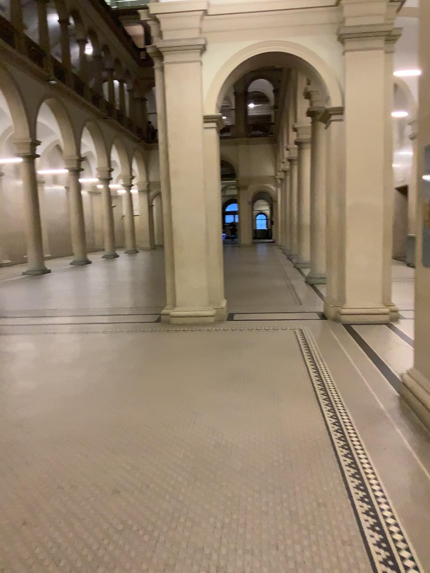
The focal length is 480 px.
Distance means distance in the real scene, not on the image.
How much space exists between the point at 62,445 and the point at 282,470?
5.12 ft

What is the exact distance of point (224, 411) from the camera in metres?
3.90

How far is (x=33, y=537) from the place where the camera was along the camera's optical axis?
7.82 feet

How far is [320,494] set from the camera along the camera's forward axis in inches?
106

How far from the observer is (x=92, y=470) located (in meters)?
3.04

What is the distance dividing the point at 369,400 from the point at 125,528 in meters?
2.41

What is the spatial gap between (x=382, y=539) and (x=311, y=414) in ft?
4.97

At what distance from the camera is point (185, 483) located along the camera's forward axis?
9.34 feet

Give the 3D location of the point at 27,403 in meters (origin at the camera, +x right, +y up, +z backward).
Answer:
(-1.66, -1.09, -4.22)

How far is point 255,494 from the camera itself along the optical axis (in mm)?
2719

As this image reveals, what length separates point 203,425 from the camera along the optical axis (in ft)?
12.0

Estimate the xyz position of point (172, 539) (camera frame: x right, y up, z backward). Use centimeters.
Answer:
(-21, -128, -236)

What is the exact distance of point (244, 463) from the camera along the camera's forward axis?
3.07 metres

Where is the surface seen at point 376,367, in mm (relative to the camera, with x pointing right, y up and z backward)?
(1647, -883, -4832)

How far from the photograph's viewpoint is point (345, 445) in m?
3.27
